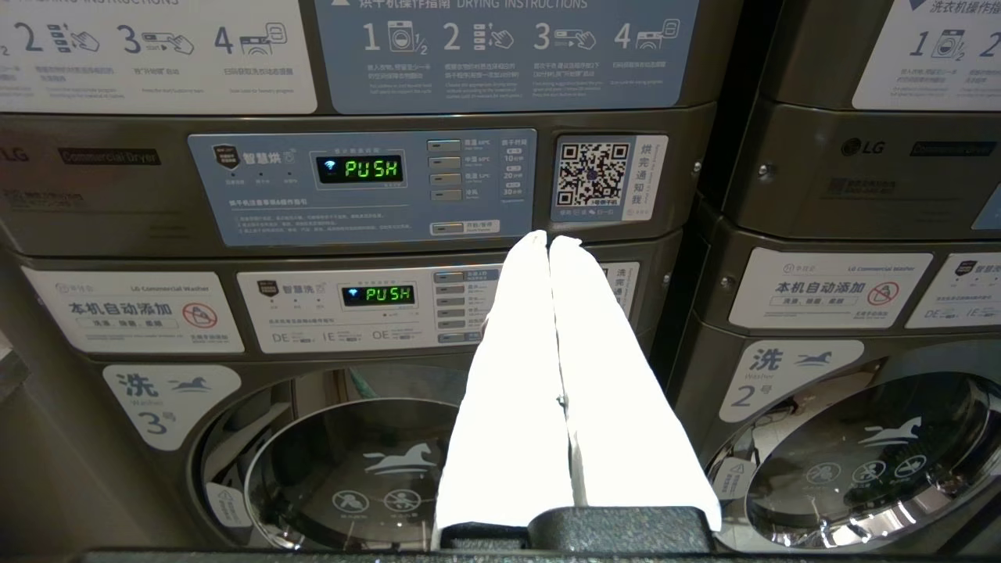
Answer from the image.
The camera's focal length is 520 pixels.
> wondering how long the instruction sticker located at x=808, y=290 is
192 mm
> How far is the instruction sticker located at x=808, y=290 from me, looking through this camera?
564 mm
